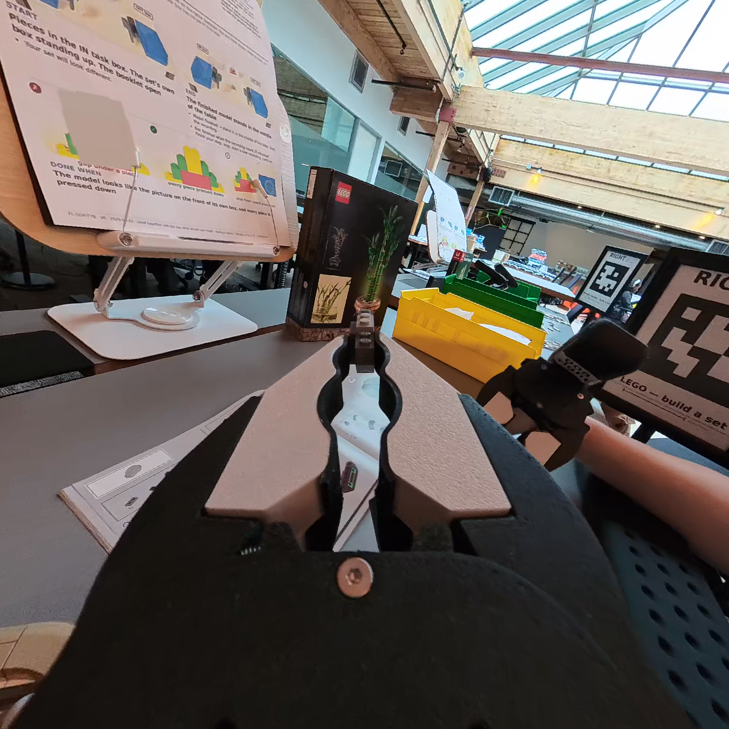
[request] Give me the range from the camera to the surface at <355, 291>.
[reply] 54.9cm
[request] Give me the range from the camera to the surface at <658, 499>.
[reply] 34.5cm
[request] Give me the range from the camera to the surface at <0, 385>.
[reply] 27.5cm
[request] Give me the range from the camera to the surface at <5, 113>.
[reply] 22.9cm
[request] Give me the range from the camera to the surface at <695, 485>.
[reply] 33.4cm
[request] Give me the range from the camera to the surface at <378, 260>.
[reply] 54.5cm
